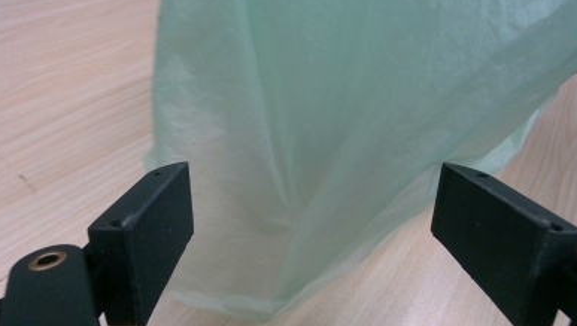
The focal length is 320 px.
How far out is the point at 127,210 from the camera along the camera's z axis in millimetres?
69

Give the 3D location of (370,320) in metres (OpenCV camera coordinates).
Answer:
(0.041, 0.079, 0.162)

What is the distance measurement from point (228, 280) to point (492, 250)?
4.57 inches

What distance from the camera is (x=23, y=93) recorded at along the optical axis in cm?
22.9

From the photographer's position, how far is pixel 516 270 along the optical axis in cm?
7.0

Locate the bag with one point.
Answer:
[357, 130]

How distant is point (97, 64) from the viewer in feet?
0.87

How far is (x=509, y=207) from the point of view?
72 mm

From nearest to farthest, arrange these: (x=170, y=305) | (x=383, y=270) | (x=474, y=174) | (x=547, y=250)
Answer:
(x=547, y=250) → (x=474, y=174) → (x=170, y=305) → (x=383, y=270)

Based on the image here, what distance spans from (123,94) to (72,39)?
9.7 centimetres

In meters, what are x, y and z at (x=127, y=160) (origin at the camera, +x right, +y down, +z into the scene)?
(-0.103, -0.002, 0.204)

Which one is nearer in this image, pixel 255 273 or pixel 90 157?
pixel 255 273

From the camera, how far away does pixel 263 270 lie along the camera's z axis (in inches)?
6.23

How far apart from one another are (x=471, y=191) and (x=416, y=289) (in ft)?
0.37

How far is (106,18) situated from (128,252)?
1.100 feet

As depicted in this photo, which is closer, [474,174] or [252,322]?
[474,174]

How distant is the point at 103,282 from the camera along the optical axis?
6.3 centimetres

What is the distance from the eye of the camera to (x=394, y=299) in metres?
0.17
